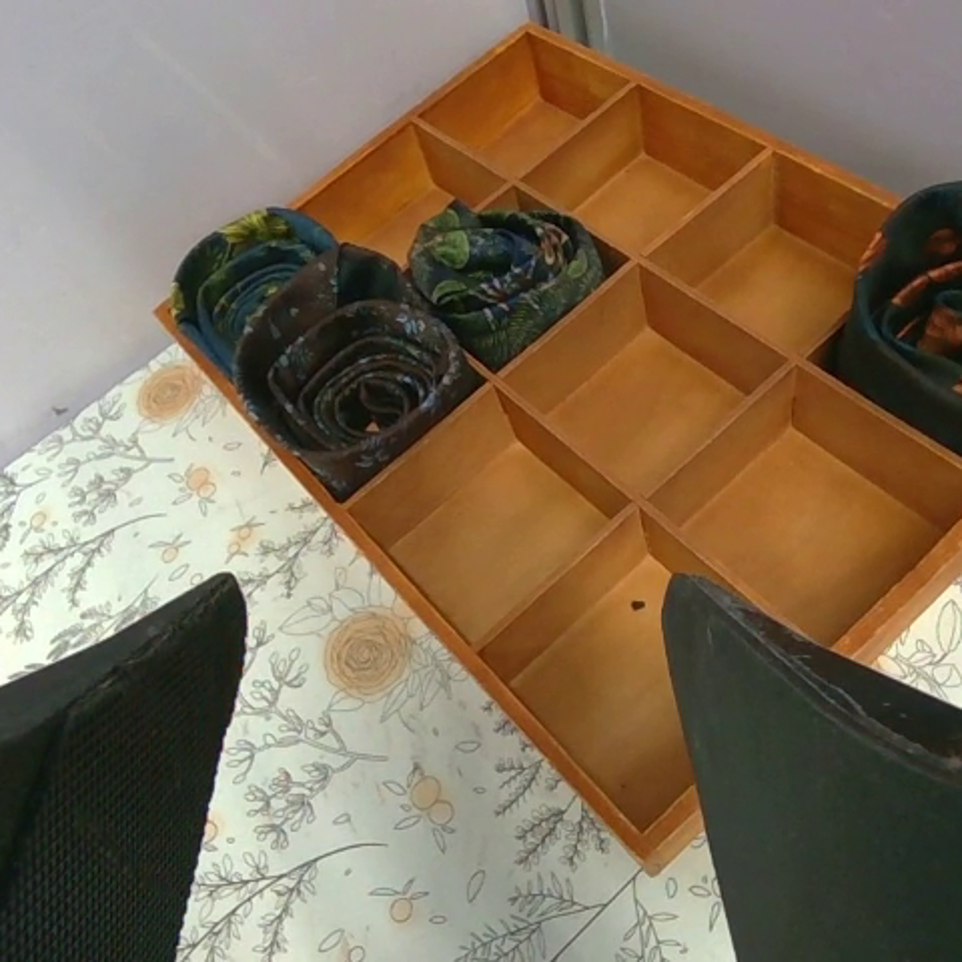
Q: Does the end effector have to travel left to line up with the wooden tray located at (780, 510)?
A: no
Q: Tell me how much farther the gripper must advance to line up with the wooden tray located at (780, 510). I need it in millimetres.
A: Estimated 137mm.
